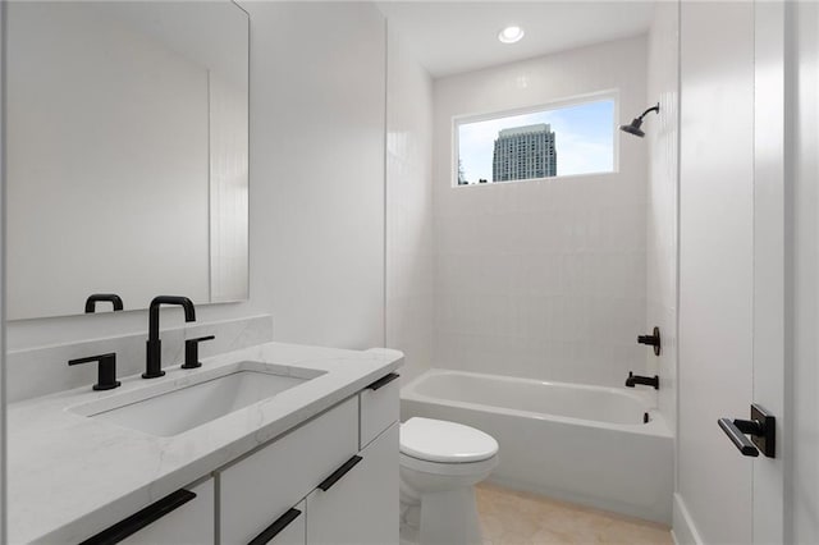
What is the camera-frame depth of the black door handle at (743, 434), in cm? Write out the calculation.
Opposite edges: (718, 424), (776, 424)
Real span parallel to the image plane ≈ 9.3 cm
Span in pixels = 776 - 718 = 58 px
Focal length ≈ 410 px
Depth = focal length · real span / span in pixels = 410 · 9.3 / 58 = 65.7 cm
